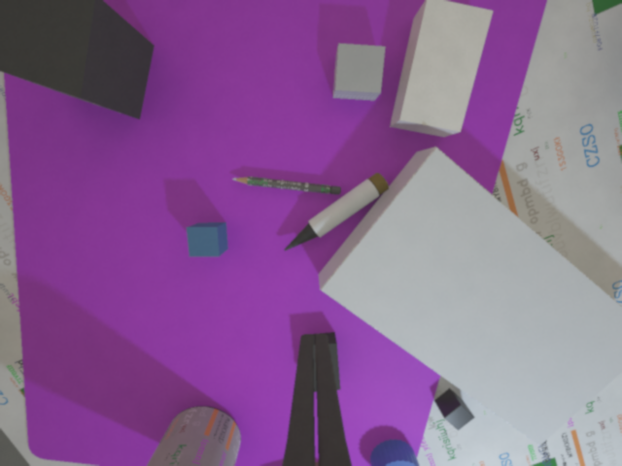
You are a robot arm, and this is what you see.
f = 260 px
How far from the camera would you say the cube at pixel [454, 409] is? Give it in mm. 250 mm, roughly.
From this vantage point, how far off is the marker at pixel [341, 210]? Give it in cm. Depth: 21.3 cm.
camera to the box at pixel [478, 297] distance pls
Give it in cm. The camera is 20.9 cm from the box at pixel [478, 297].
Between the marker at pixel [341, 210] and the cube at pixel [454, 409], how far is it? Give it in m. That's roughly 0.220 m.
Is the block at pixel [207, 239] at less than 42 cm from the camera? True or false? true
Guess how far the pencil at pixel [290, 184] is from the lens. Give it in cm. I'd estimate 21.9 cm.
